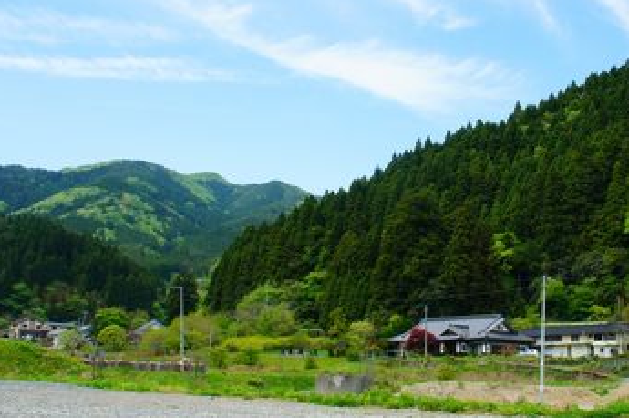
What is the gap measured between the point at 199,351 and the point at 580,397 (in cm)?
4590

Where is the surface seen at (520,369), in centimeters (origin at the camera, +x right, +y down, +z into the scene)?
(1130, 878, 4794)

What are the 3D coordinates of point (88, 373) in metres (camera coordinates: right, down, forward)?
(-11.58, 8.42, 47.79)

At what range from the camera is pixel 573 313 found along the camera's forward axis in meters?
77.4

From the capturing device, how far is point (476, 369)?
4838cm

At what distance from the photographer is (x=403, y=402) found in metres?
23.6

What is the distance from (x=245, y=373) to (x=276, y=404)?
2476 cm

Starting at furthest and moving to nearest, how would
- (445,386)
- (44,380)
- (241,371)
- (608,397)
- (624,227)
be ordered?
1. (624,227)
2. (241,371)
3. (44,380)
4. (445,386)
5. (608,397)

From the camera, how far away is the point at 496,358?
183 ft

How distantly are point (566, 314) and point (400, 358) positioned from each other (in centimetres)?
2329

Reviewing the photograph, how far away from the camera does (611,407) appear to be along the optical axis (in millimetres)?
18700

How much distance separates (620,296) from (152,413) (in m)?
63.4

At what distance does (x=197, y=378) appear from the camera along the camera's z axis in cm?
4193

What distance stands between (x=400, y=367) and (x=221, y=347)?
2269cm

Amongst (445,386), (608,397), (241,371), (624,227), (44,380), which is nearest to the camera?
(608,397)

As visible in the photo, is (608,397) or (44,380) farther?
(44,380)

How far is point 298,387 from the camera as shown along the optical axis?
137 ft

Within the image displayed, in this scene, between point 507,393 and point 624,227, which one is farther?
point 624,227

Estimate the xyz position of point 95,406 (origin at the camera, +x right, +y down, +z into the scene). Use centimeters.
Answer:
(-477, 431, 2041)

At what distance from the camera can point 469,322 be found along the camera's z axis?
2942 inches

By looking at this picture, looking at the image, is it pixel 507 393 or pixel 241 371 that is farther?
pixel 241 371

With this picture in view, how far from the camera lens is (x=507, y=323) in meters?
77.2

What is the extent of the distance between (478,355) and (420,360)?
8196 millimetres
